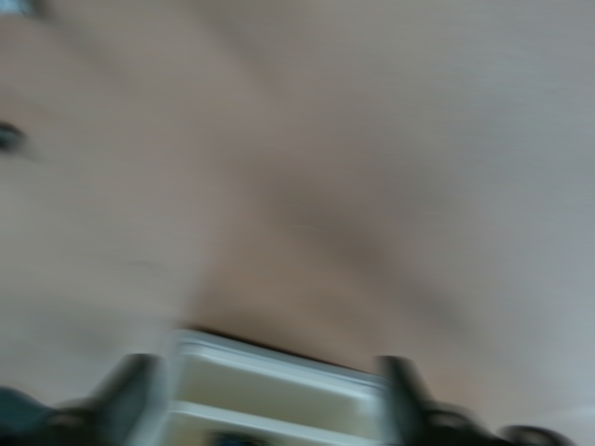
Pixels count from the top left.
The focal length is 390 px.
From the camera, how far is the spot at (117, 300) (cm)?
44.0 cm or so.
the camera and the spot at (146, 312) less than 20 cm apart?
no
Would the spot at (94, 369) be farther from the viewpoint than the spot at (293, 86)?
yes
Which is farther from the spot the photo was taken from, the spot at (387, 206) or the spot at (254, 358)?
My answer is the spot at (254, 358).
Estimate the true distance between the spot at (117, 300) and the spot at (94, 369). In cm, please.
Close to 20.3 cm.
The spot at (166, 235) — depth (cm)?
Somewhere near 36.1 cm.
